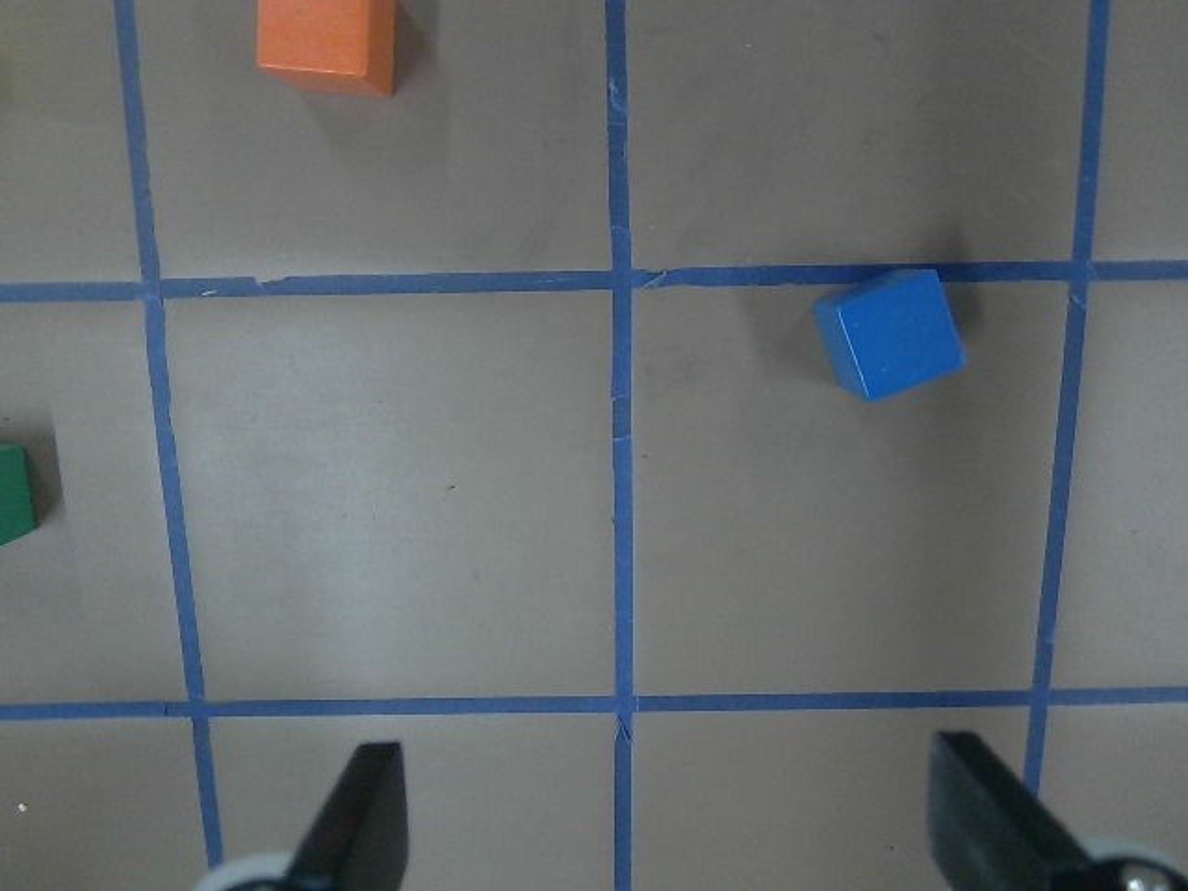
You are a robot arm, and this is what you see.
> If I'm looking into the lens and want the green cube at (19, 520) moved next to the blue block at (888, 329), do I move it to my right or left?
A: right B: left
B
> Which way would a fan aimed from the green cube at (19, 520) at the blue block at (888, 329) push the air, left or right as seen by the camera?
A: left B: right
B
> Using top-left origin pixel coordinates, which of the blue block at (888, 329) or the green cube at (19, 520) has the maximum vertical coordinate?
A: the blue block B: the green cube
B
